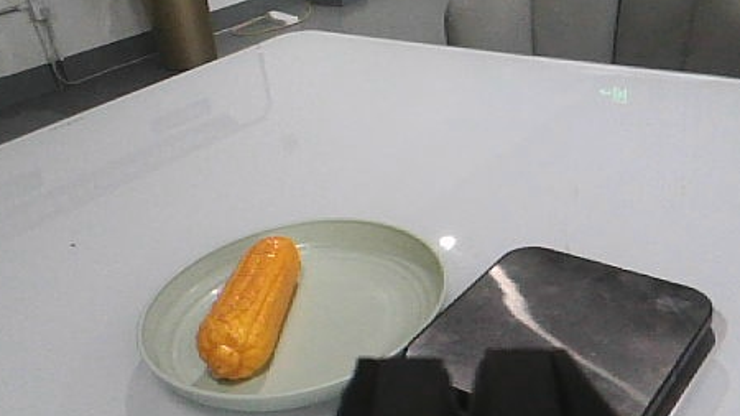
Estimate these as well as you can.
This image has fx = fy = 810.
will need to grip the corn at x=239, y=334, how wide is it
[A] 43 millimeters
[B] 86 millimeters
A
